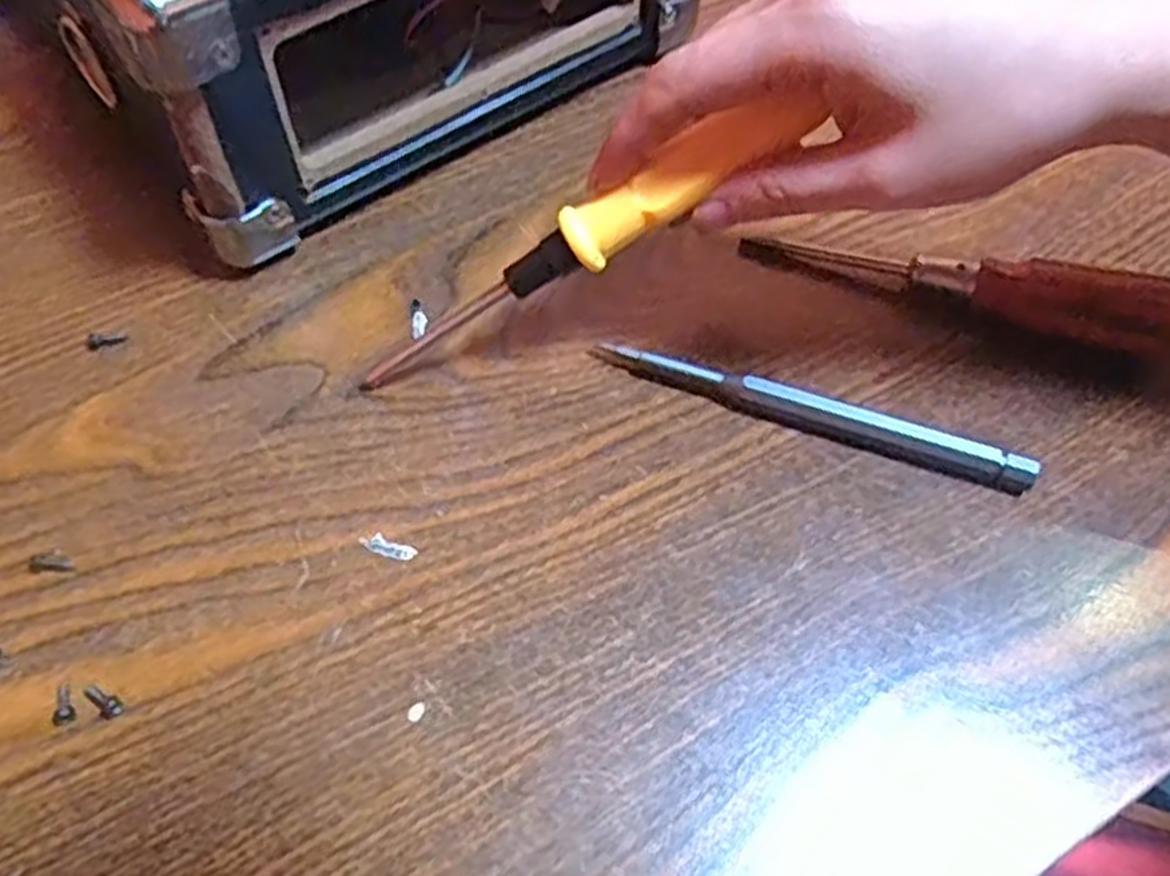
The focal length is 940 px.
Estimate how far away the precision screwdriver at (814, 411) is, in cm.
29.3
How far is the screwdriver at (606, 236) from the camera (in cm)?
26.8
